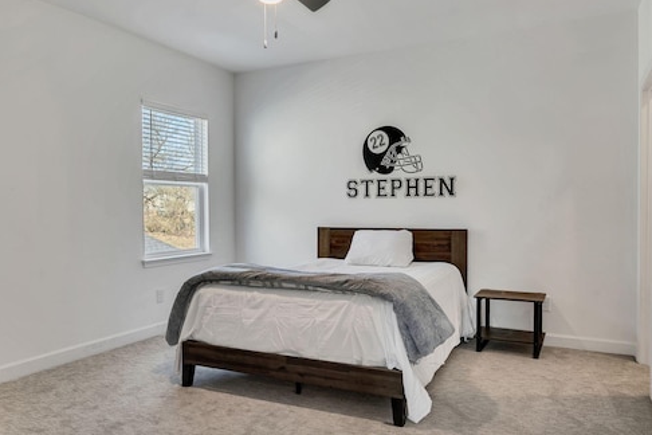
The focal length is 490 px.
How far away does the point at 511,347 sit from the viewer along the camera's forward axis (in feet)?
13.8

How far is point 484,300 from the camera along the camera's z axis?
441 cm

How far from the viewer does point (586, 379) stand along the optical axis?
3428 mm

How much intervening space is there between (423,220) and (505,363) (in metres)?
1.52

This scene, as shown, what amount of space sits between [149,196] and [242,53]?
172 cm

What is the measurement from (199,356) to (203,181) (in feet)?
8.05

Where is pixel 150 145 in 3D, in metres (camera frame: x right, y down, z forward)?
(-1.68, -0.69, 4.71)

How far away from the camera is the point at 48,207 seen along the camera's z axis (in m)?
3.80

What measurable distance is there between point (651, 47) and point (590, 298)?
2.02 metres

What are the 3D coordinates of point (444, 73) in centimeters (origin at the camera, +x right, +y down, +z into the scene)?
(113, -137, 462)

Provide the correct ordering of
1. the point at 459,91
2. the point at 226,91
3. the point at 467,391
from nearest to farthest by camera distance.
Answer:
the point at 467,391, the point at 459,91, the point at 226,91

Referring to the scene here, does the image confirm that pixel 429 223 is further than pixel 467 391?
Yes

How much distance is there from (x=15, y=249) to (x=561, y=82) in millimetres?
4535

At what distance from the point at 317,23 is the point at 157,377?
3084 millimetres

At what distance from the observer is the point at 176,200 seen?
5077mm

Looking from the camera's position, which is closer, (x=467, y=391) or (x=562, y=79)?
(x=467, y=391)

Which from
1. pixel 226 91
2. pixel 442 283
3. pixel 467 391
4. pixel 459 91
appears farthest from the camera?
pixel 226 91

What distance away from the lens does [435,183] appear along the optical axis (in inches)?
185

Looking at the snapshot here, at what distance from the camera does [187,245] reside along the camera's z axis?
5.24 metres

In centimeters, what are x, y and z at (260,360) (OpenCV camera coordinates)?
(-42, 91, 316)

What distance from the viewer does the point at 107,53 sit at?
4.23 m

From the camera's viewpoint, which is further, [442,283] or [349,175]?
[349,175]

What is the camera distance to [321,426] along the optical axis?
9.07ft
